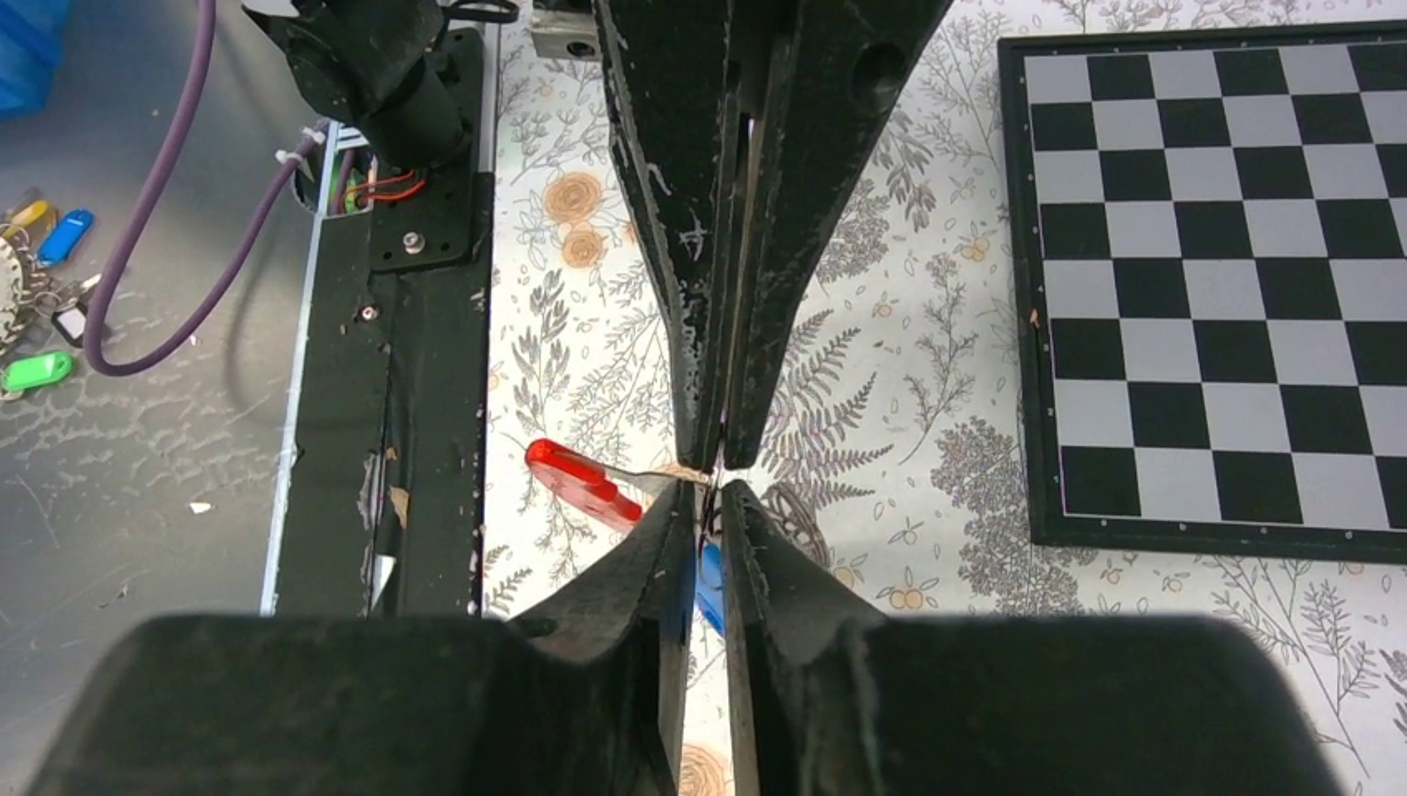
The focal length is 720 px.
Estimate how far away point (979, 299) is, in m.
0.413
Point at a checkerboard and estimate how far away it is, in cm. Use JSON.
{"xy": [1208, 145], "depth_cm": 40.4}
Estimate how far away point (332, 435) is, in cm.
43.6
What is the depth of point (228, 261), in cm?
49.5
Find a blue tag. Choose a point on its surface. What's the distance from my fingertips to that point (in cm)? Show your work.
Where the fingertips would meet: pixel (706, 494), depth ~ 14.9 cm
Blue tag: pixel (75, 223), depth ~ 52.2 cm
Forward = object depth - fingertip depth = 52.2 - 14.9 = 37.3 cm
Right of the fingertips ~ -46.6 cm
Down from the fingertips ~ -15.3 cm
Distance = sqrt(forward**2 + right**2 + down**2) = sqrt(37.3**2 + (-46.6)**2 + (-15.3)**2) = 61.6 cm
